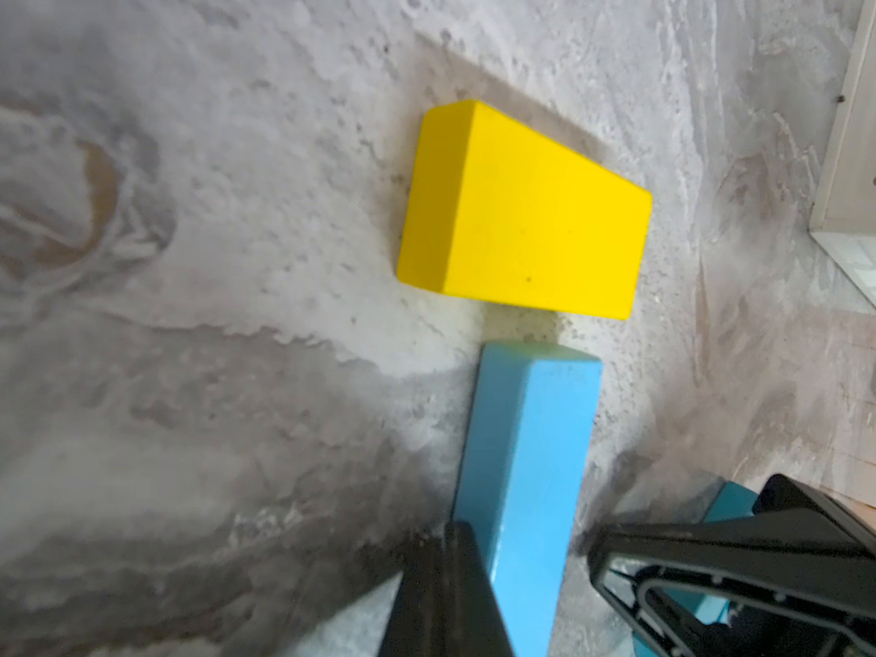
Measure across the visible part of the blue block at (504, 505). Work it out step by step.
True span ≈ 2.8 cm
Opposite edges: (455, 496), (573, 518)
Apparent span = √((573 − 455)² + (518 − 496)²) = 120 px
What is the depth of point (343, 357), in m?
0.079
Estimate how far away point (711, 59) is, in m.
0.143
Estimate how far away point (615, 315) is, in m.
0.104
